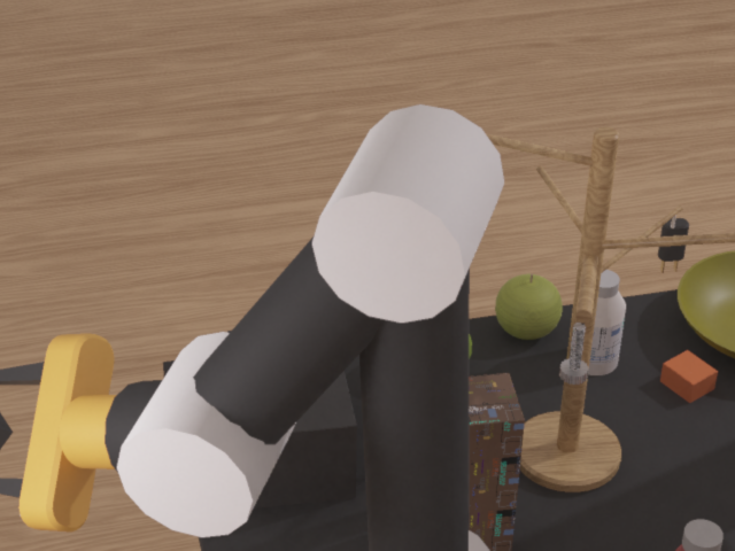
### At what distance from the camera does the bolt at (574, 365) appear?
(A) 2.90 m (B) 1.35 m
(B) 1.35 m

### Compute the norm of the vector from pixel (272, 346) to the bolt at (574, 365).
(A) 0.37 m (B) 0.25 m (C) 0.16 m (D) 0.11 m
(A) 0.37 m

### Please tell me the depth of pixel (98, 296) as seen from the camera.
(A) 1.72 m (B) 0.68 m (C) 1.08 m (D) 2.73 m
(D) 2.73 m

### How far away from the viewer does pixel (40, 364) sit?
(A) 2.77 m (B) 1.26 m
(B) 1.26 m

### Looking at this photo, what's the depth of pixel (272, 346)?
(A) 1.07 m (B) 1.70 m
(A) 1.07 m

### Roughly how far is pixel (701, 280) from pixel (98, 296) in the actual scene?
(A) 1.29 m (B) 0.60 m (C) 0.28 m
(A) 1.29 m

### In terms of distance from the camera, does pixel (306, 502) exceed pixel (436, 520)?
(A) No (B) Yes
(B) Yes

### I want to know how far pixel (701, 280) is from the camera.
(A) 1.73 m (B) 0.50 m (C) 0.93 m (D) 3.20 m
(A) 1.73 m

